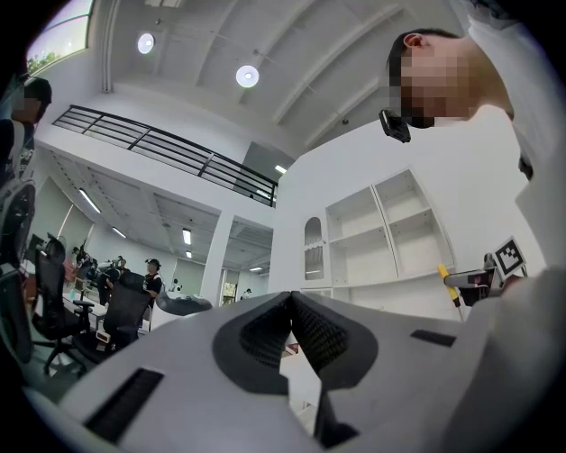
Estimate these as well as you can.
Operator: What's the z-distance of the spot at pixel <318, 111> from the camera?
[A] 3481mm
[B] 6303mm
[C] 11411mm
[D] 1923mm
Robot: A
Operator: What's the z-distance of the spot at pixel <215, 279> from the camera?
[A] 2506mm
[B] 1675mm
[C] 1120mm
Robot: B
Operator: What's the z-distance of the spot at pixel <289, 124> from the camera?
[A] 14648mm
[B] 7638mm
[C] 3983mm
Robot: C
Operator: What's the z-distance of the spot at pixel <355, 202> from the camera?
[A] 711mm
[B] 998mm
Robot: B
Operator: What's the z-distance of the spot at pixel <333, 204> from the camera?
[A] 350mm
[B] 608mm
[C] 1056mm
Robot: C
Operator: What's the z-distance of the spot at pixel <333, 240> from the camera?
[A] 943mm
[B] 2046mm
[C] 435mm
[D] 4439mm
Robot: A
